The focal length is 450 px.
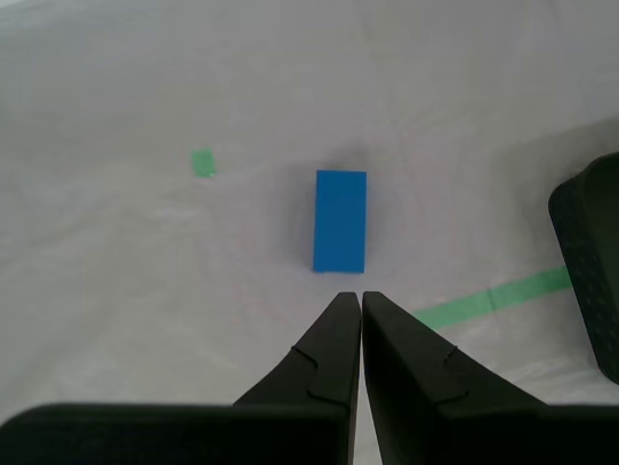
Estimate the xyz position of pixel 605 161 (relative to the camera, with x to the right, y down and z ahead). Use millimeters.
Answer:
(229, -55, 341)

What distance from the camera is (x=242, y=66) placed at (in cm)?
39.8

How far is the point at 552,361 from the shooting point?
14.24 inches

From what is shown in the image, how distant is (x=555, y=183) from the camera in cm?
38.0

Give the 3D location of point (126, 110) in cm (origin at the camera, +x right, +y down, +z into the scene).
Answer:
(-16.2, -10.8, 39.8)

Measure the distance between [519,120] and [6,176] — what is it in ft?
1.481

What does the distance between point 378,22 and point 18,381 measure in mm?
436

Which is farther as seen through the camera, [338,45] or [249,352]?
[338,45]

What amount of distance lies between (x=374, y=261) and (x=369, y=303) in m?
0.279

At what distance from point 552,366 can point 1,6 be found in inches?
22.04

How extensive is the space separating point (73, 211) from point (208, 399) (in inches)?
7.81

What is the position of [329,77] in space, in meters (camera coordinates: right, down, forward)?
(0.018, -0.136, 0.394)

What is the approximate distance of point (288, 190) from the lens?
38.3 cm

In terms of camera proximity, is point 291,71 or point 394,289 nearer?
point 394,289

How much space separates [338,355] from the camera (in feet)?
0.228

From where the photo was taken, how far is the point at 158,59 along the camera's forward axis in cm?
40.2

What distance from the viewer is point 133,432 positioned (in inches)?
1.32

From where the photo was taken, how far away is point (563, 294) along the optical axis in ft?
1.213

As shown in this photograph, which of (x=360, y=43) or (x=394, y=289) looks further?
(x=360, y=43)

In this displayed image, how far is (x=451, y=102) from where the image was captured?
38.8 cm

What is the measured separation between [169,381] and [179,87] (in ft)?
0.827
